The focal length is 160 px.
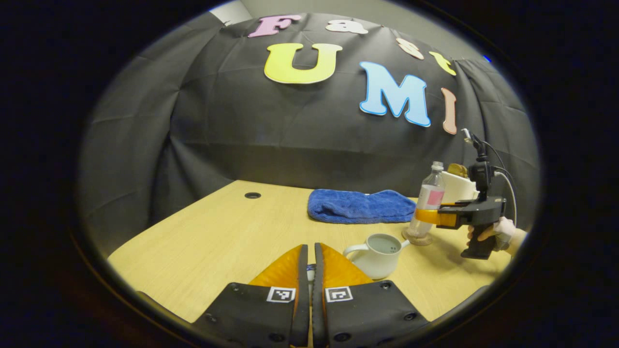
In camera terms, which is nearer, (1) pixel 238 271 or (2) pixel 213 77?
(1) pixel 238 271

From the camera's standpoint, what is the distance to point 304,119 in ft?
1.913

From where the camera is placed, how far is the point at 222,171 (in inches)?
25.07

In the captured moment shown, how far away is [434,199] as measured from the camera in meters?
0.269

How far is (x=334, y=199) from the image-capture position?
1.559ft

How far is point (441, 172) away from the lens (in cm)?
27.1

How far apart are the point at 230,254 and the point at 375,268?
0.249 metres

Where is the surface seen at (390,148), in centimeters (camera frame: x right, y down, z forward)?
(34.9, -14.8, 60.3)

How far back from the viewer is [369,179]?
0.645 meters

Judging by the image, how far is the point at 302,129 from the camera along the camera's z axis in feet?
1.948

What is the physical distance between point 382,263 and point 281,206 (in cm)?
36.0

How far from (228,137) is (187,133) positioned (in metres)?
0.226

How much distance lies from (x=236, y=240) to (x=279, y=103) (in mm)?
567

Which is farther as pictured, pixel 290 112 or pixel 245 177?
pixel 245 177

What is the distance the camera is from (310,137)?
60.3cm

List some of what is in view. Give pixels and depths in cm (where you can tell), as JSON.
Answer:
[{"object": "coaster", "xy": [417, 240], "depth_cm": 29.2}, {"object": "folded blue towel", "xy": [360, 205], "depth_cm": 44.2}, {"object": "wooden table", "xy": [217, 232], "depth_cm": 28.4}, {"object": "white teapot", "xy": [378, 251]}]

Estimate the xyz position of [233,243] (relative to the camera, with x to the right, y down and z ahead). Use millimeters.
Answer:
(-154, 151, 258)

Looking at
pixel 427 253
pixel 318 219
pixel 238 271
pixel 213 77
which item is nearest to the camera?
pixel 238 271
